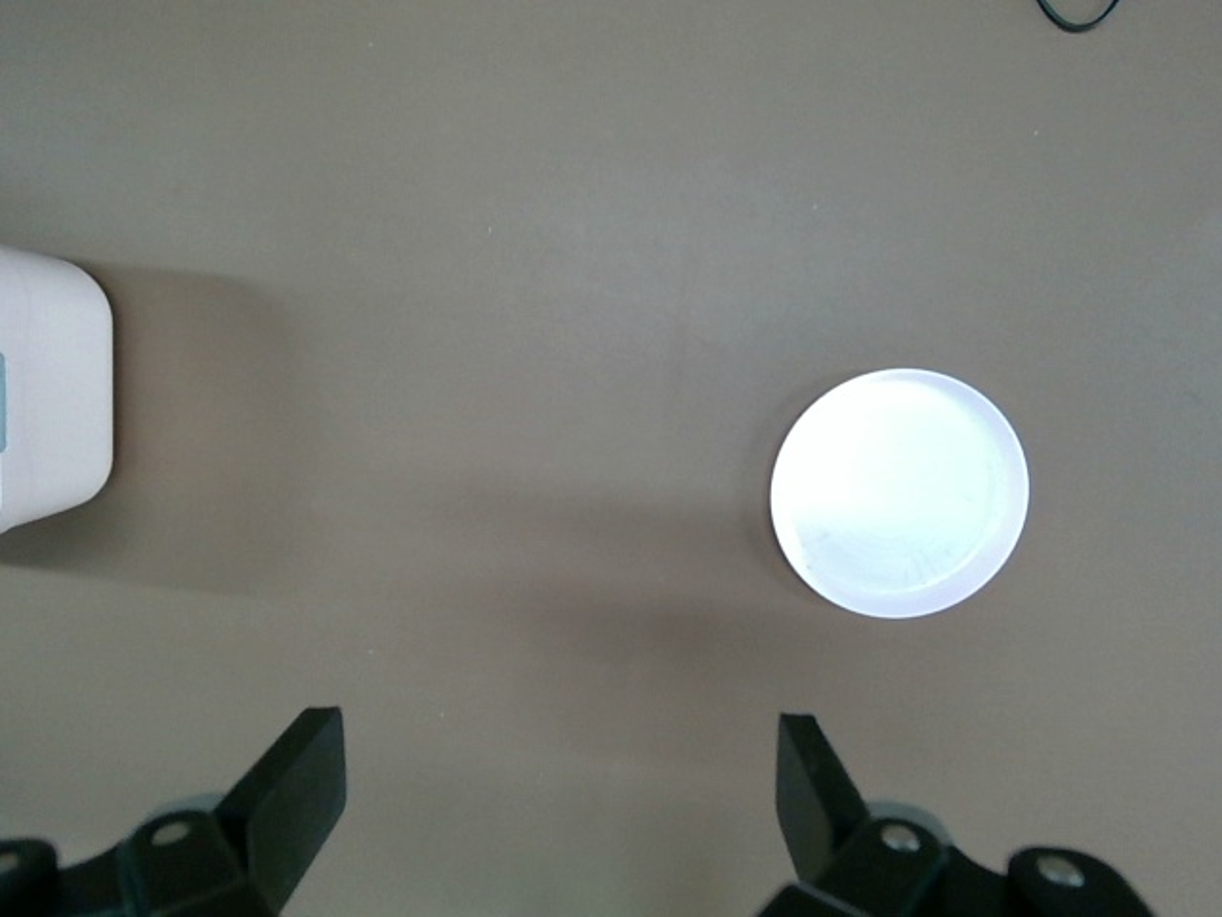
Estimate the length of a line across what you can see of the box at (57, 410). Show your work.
True size: about 18.7 cm
Endpoints: (57, 258), (57, 512)
Size in pixels = 512 - 258 = 254 px
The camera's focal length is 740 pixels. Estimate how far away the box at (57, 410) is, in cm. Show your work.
Depth = focal length * true size / size in pixels = 740 * 18.7 / 254 = 54.5 cm
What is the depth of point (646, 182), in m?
0.54
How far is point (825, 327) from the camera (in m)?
0.55
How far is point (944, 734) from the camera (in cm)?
57.7
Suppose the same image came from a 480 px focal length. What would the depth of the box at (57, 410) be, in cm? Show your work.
Depth = focal length * true size / size in pixels = 480 * 18.7 / 254 = 35.3 cm
